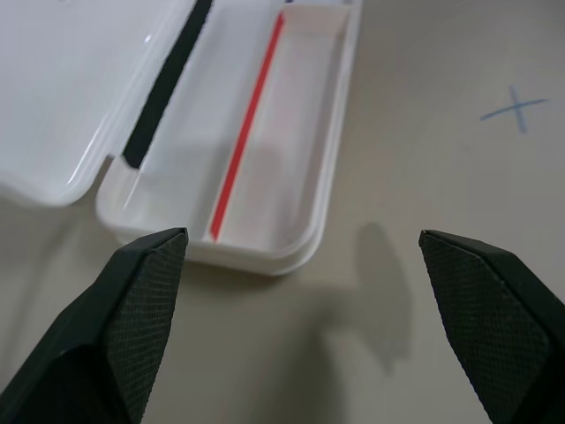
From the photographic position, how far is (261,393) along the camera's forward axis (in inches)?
4.47

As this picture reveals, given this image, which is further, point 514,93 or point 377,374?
point 514,93

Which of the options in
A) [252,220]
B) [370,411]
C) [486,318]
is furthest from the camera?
[252,220]

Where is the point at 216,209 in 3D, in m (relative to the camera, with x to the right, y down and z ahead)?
(-0.029, -0.001, 0.153)

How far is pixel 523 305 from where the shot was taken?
62mm

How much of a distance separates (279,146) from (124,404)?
0.408ft

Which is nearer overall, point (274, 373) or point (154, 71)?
point (274, 373)

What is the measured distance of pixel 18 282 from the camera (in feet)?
0.48

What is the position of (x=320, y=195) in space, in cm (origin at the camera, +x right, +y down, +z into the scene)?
(1.5, -0.6, 13.6)

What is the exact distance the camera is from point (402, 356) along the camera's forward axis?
116 mm

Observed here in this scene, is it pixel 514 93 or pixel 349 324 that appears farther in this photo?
pixel 514 93

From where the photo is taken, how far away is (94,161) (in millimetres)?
147

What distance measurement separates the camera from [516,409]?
63 mm

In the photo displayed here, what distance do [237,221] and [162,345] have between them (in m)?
0.07

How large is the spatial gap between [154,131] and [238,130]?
4.2 centimetres

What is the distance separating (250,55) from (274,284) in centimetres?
13.0

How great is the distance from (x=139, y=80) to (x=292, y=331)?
139mm

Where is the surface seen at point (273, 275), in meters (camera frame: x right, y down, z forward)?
(-0.004, 0.024, 0.130)

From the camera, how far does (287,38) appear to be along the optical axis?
19.6cm

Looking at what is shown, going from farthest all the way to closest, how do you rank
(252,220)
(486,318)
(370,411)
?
1. (252,220)
2. (370,411)
3. (486,318)

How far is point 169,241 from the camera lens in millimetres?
88

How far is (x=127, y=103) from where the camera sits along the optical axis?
163mm

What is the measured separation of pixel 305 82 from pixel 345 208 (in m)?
0.08
